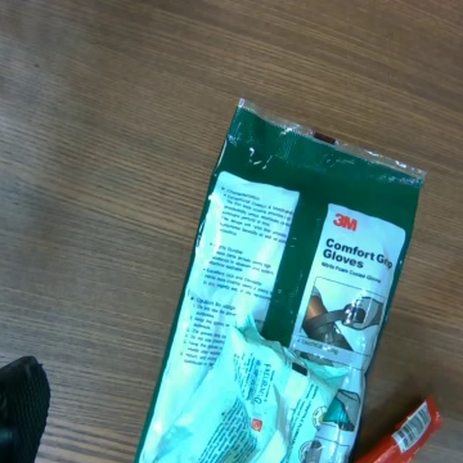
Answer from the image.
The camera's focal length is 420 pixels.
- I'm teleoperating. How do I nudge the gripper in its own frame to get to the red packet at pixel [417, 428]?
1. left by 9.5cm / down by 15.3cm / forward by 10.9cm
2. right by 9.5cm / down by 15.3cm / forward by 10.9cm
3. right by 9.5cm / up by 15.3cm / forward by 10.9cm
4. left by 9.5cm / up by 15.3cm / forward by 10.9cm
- 2
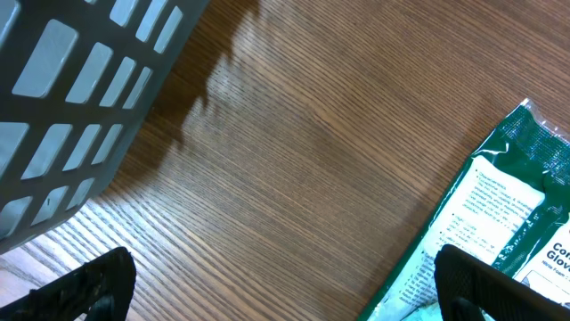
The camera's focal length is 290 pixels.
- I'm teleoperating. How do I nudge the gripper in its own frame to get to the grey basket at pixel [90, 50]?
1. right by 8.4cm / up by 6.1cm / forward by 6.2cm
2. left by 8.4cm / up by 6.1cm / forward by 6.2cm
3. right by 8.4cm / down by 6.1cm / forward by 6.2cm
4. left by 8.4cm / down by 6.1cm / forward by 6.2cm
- 2
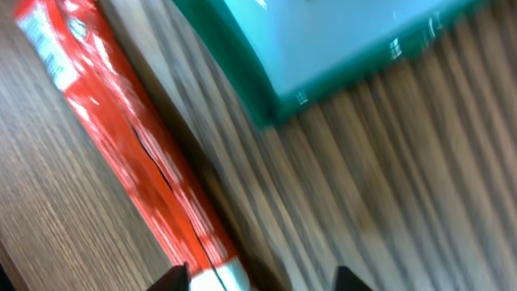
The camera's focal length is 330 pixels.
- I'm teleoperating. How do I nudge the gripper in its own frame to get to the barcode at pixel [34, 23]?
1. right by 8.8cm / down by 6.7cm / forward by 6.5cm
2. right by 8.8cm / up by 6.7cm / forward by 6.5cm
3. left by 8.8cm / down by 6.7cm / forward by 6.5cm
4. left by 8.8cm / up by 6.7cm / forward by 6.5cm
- 4
